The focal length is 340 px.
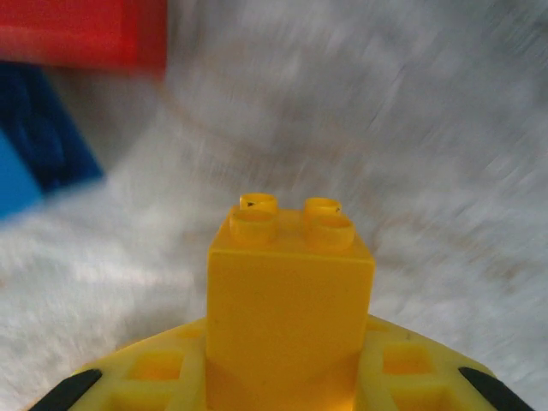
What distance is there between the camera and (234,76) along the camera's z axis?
100 millimetres

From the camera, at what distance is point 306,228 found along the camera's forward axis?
0.242ft

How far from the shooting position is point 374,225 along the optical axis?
0.369 feet

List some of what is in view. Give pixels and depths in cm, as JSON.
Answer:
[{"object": "yellow lego", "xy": [290, 283], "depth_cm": 6.4}]

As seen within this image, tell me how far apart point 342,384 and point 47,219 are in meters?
0.103

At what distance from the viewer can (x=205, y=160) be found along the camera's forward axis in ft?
0.347

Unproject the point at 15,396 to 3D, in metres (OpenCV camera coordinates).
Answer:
(-0.097, 0.071, 0.124)

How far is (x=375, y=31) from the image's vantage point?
0.098 m

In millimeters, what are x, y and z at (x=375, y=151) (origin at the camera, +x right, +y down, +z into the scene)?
(32, -17, 107)

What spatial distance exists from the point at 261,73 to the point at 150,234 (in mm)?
63

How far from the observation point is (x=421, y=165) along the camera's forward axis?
108mm

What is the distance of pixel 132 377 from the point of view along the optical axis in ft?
0.204

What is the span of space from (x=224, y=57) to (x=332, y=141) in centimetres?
4.1

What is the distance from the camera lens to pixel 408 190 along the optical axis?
0.110m

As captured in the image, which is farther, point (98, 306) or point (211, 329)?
point (98, 306)

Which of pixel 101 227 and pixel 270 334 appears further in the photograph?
pixel 101 227

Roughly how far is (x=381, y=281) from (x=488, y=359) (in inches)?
2.15
